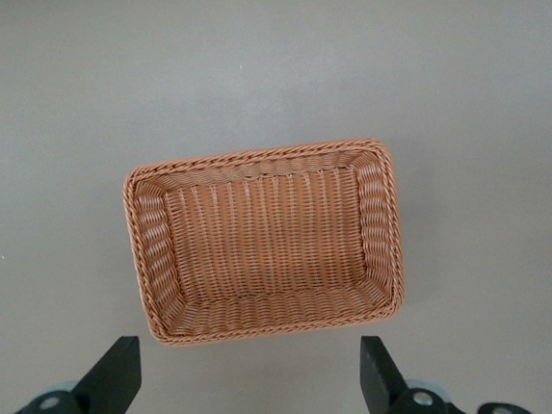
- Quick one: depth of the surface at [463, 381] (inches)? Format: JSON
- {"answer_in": 22.8}
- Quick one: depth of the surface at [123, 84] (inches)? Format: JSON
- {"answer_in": 19.9}
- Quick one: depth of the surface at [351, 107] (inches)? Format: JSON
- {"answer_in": 20.5}
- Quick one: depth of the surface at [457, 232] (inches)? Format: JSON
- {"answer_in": 21.6}
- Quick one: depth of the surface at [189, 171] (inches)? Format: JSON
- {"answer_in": 19.1}
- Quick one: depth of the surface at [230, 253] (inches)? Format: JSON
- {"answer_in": 21.1}
